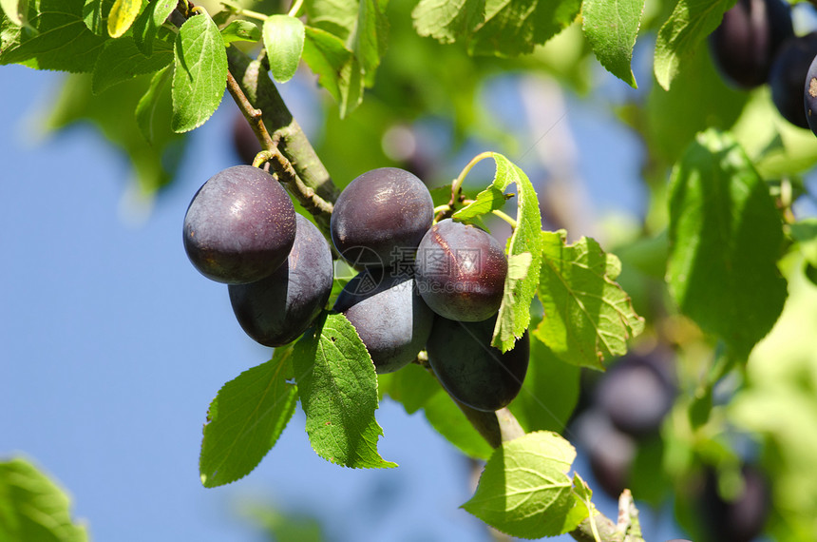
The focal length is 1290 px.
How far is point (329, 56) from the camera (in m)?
0.448
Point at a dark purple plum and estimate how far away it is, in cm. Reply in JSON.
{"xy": [287, 291], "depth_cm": 38.6}
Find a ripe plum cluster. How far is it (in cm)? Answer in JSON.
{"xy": [383, 288], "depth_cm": 40.5}
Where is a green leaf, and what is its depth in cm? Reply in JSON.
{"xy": [724, 243], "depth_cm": 49.0}
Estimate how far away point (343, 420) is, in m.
0.388
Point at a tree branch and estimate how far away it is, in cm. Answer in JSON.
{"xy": [282, 135], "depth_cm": 41.3}
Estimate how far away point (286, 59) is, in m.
0.389
